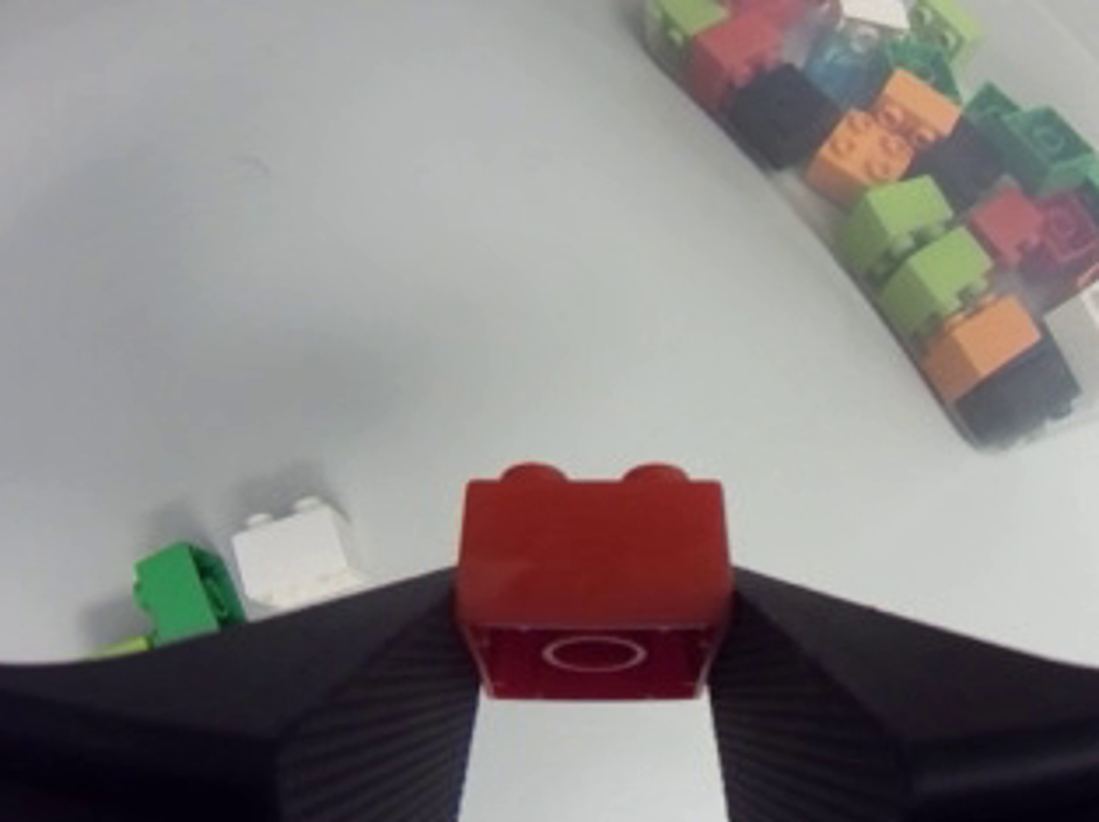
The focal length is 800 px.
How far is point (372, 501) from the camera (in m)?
0.246
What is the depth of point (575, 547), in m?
0.091
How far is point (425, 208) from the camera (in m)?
0.288
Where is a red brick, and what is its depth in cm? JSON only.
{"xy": [596, 582], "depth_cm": 8.9}
